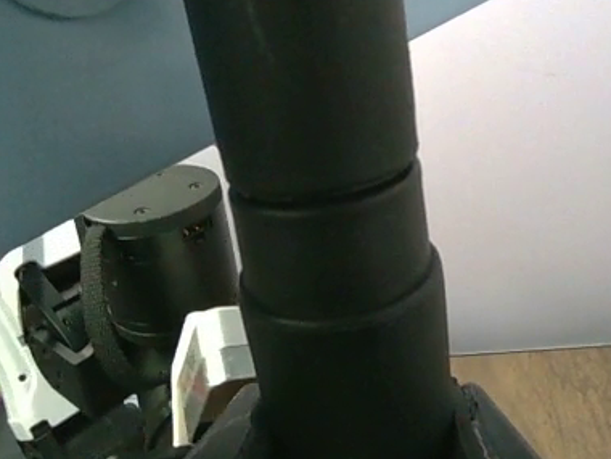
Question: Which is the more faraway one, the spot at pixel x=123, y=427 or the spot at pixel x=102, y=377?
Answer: The spot at pixel x=123, y=427.

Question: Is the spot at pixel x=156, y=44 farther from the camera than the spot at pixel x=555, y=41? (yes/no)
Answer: No.

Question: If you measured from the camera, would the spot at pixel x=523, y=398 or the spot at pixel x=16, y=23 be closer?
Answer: The spot at pixel x=16, y=23.

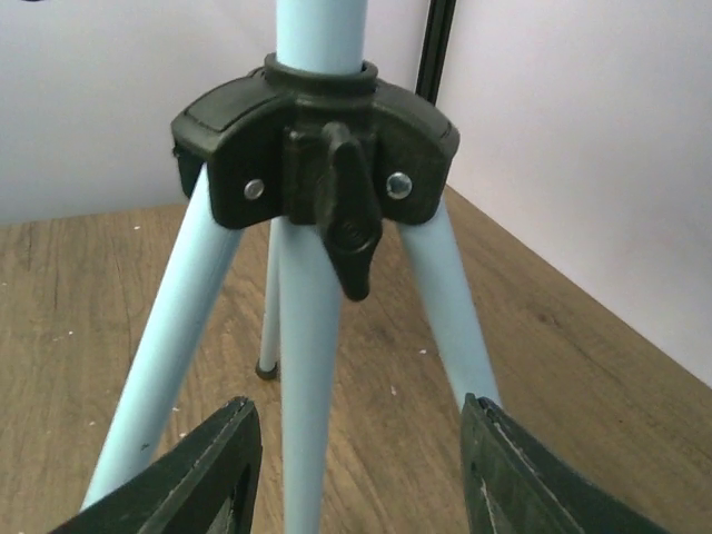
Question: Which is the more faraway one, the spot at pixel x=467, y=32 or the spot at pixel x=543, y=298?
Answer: The spot at pixel x=467, y=32.

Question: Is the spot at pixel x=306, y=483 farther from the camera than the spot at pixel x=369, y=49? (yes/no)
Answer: No.

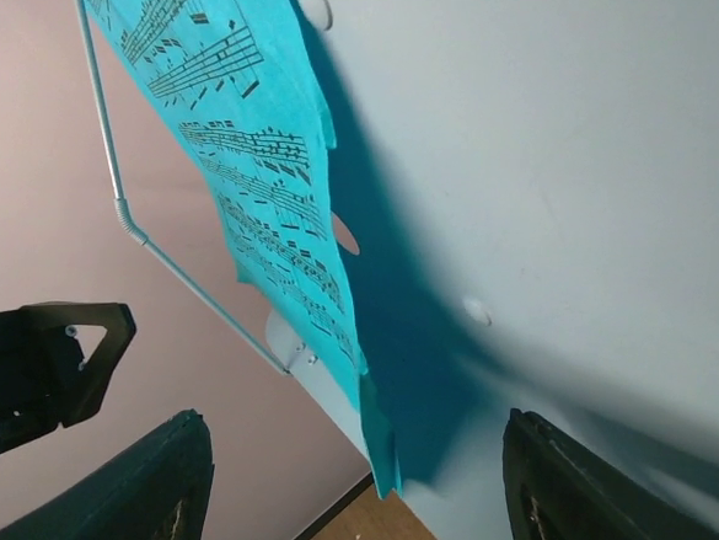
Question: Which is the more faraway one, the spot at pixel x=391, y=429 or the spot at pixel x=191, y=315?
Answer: The spot at pixel x=191, y=315.

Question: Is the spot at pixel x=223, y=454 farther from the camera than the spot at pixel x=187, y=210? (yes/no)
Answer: Yes.

